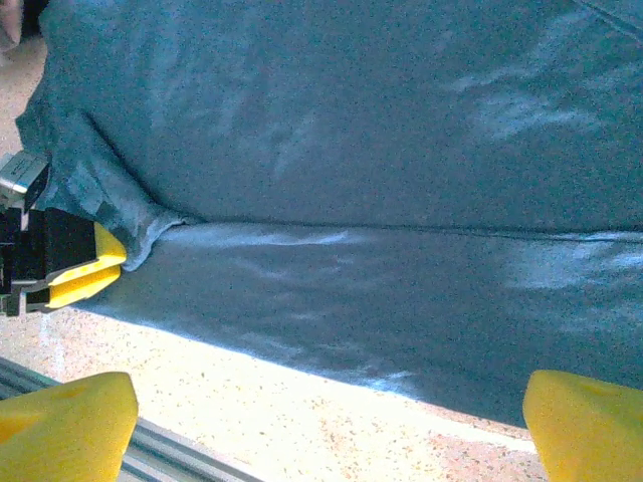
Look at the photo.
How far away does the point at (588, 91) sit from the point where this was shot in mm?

212 mm.

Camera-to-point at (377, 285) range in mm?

268 mm.

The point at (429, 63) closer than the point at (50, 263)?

Yes.

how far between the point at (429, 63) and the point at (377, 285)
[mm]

148 mm.

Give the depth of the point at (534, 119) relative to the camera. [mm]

224 mm.

